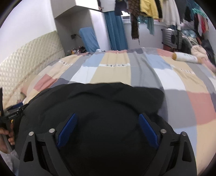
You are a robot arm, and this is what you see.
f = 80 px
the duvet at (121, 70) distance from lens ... 475 mm
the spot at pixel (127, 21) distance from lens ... 1380 mm
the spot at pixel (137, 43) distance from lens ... 1726 mm
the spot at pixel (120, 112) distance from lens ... 140 mm
